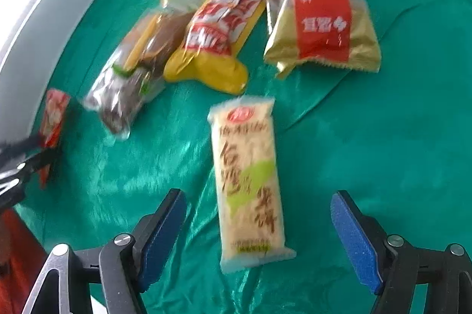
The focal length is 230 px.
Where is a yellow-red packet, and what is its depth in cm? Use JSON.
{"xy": [218, 31], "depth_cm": 14.5}
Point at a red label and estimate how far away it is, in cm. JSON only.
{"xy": [320, 5], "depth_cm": 11.0}
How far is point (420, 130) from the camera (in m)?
0.12
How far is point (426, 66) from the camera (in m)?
0.13
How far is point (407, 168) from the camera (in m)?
0.12
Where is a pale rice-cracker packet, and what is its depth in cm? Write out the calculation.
Location: (248, 175)
Endpoints: (215, 187), (278, 179)
Apparent size = √((278 - 215)² + (187 - 179)²) = 64 px
Real size ≈ 3.4 cm
Depth = focal length · real size / apparent size = 230 · 3.4 / 64 = 12.2 cm
